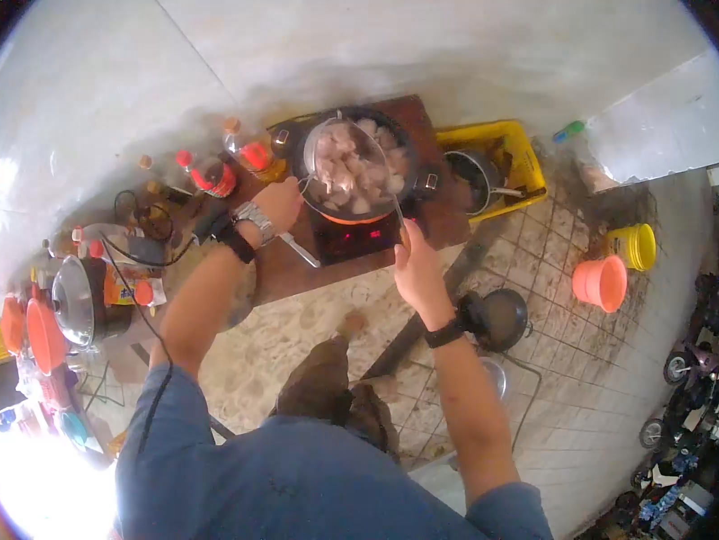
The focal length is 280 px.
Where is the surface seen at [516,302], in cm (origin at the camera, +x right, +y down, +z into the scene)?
(91.3, 18.6, 140.8)

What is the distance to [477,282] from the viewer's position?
4.612ft

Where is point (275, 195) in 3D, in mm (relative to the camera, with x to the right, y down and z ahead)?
(-135, -119, 418)

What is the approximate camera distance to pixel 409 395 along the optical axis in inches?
56.08

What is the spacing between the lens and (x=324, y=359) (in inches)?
34.04

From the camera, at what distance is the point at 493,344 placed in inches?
53.77

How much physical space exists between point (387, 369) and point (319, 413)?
35.83 inches

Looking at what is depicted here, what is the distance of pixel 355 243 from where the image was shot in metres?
0.75

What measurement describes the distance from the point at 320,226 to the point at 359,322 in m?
0.70

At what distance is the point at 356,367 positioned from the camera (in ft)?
4.51

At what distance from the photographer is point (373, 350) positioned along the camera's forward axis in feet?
4.55

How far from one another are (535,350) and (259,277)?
161.9 cm

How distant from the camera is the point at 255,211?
0.37 meters

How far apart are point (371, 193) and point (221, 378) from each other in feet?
4.51

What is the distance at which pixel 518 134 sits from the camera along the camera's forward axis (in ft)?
3.89

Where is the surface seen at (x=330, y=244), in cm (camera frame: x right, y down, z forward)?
(-7.9, -6.9, 74.3)
